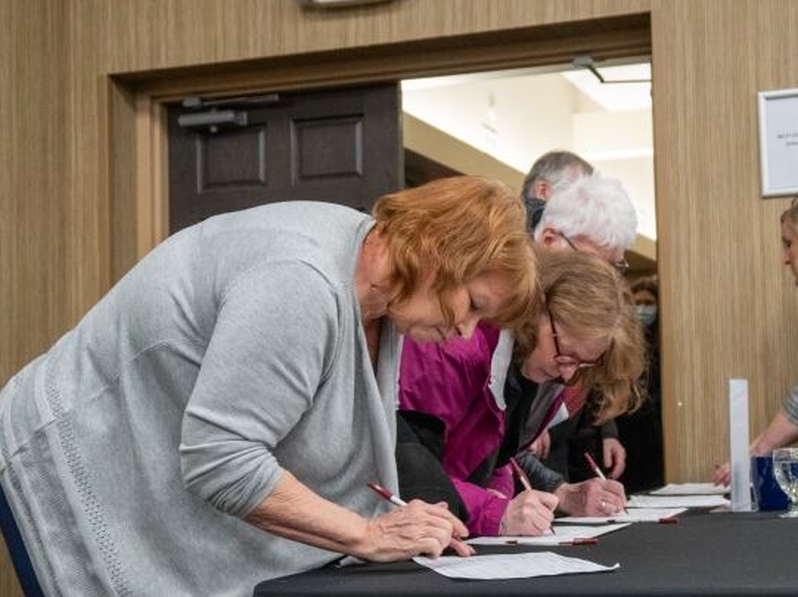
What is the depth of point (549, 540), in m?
2.006
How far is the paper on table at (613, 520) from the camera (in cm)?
243.2
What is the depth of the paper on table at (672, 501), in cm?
280.5
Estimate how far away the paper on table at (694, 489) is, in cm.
316.9
